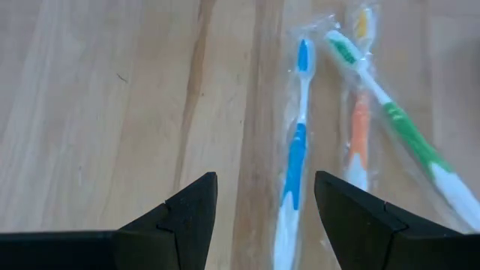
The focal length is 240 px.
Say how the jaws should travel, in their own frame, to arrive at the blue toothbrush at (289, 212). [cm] 2.2 cm right, then 4.8 cm down, then 4.0 cm forward
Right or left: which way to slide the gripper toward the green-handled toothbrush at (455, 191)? right
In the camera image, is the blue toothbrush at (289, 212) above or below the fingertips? below
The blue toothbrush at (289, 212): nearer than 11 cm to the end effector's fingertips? yes
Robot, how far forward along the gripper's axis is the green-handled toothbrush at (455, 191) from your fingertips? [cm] 4.5 cm
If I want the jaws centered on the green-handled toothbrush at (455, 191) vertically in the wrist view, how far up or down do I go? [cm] 3.5 cm down
